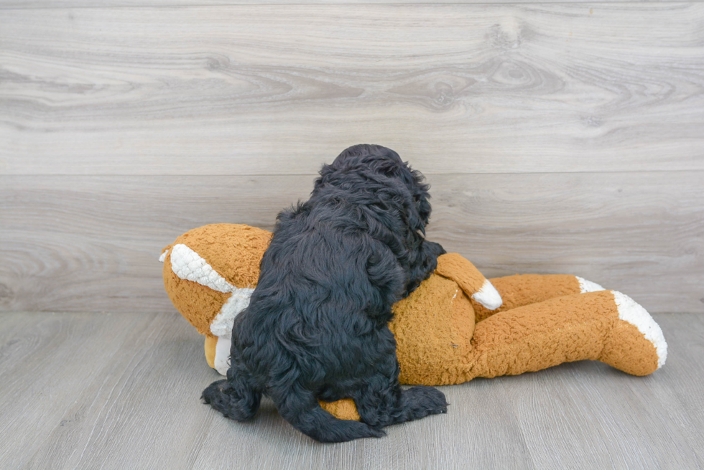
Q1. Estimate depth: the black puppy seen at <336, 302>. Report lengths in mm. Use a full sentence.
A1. The estimated depth of the black puppy seen at <336, 302> from the camera is 732 millimetres.

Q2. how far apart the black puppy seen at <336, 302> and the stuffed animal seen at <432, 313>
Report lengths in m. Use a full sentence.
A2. Going straight from the black puppy seen at <336, 302> to the stuffed animal seen at <432, 313> covers 0.147 metres.

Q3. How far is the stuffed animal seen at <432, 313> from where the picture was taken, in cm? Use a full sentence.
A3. The distance between the lens and the stuffed animal seen at <432, 313> is 83.7 centimetres.

